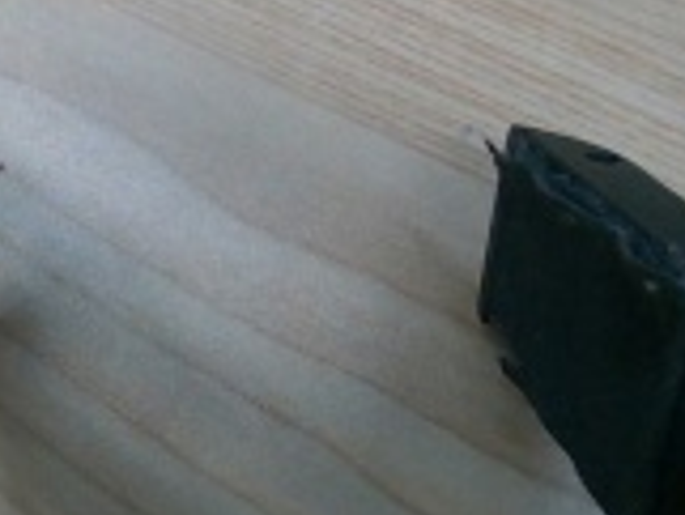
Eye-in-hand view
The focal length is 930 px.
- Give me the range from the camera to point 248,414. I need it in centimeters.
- 11.2 centimeters.
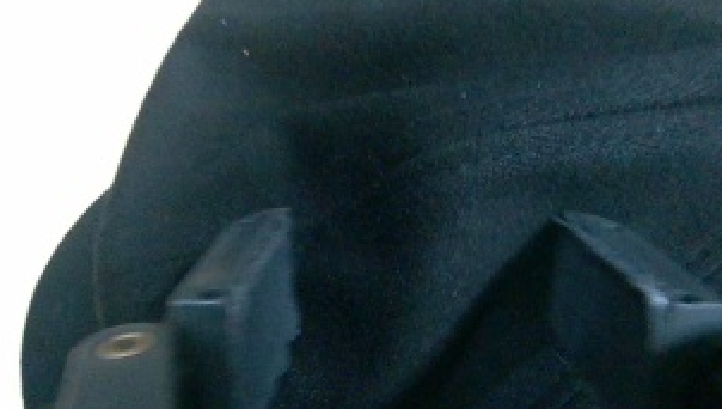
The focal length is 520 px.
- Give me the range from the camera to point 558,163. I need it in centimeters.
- 12.1 centimeters.
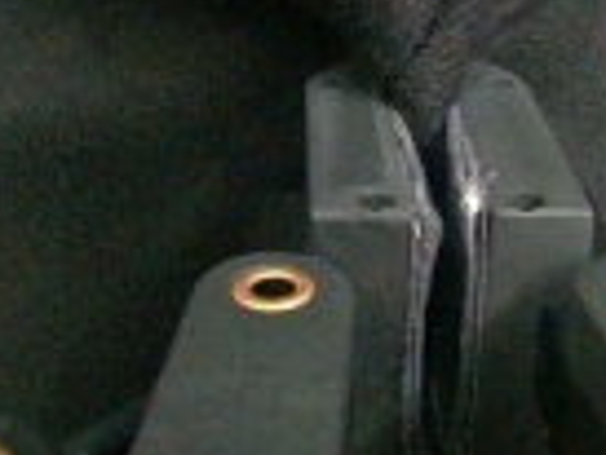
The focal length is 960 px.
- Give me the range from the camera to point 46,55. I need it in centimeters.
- 14.1 centimeters.
